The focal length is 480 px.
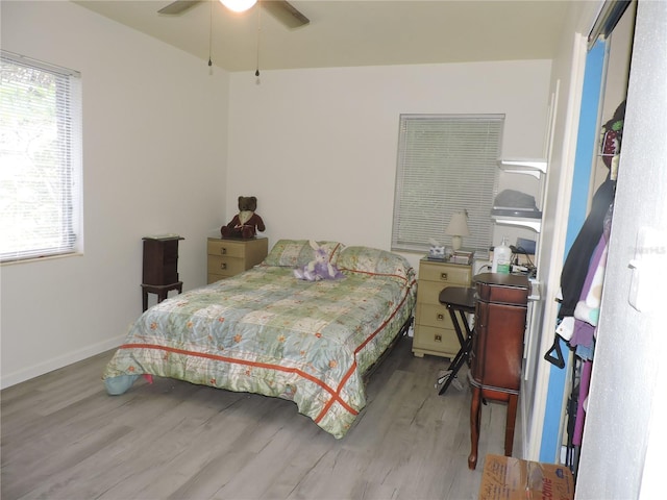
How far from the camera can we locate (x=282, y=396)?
2.79 meters

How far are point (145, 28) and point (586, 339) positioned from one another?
12.5 ft

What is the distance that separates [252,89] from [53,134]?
220 cm

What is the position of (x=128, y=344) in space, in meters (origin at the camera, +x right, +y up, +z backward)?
(-1.32, -0.61, -3.09)

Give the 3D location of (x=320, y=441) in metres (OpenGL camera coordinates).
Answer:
(-0.07, -1.06, -2.66)

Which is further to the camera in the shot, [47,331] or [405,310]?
[405,310]

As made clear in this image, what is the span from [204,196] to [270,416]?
2692 mm

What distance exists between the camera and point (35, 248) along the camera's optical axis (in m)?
3.34

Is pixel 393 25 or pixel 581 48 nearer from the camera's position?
pixel 581 48

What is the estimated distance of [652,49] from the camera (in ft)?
2.84

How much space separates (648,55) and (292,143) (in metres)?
4.25

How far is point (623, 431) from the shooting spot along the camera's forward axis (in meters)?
0.84

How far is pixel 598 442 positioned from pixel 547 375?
122 cm

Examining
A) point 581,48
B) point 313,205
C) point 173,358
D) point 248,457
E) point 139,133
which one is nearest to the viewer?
point 581,48

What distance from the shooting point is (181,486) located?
2.20m

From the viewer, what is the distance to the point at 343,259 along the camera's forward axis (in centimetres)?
445

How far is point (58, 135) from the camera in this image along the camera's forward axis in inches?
134

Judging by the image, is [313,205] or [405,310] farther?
[313,205]

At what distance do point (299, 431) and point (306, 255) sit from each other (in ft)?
6.77

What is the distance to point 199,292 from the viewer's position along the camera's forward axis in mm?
3531

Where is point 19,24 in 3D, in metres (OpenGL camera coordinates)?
(-1.98, 1.42, -3.03)

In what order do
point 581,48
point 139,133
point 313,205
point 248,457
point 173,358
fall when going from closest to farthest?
point 581,48
point 248,457
point 173,358
point 139,133
point 313,205

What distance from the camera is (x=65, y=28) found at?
3.31 m
